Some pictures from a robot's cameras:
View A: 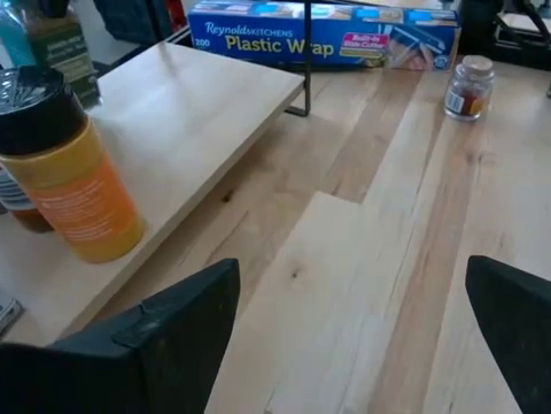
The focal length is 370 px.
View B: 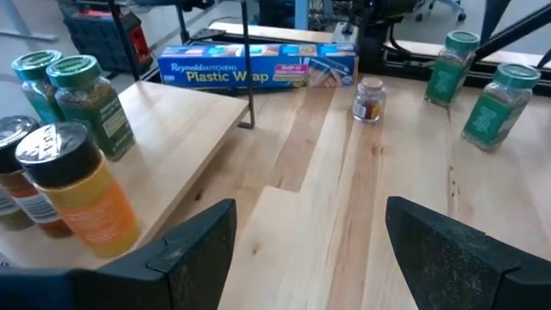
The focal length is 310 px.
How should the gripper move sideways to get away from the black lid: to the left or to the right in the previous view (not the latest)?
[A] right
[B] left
A
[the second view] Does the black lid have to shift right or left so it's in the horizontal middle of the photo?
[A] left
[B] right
B
